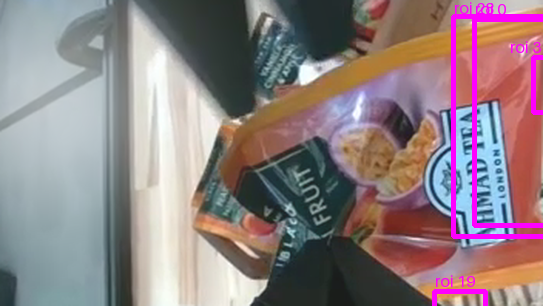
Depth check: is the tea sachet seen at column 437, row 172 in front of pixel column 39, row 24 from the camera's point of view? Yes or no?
Yes.

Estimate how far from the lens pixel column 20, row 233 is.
The camera is 2.62 m from pixel column 20, row 233.

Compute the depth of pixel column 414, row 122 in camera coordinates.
The camera is 0.10 m from pixel column 414, row 122.

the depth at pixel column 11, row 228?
Pixel column 11, row 228 sits about 2.70 m away.

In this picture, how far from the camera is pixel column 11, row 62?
2.93 m or so.

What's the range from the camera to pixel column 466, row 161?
That's 0.10 m.

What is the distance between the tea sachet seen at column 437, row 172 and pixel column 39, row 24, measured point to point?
I get 3.01 m.

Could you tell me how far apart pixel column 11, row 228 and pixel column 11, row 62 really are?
approx 0.95 m

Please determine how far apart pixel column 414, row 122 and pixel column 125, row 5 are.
roughly 0.53 m

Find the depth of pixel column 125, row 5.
Close to 0.56 m.

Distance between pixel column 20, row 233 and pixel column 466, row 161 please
Somewhere around 2.89 m.

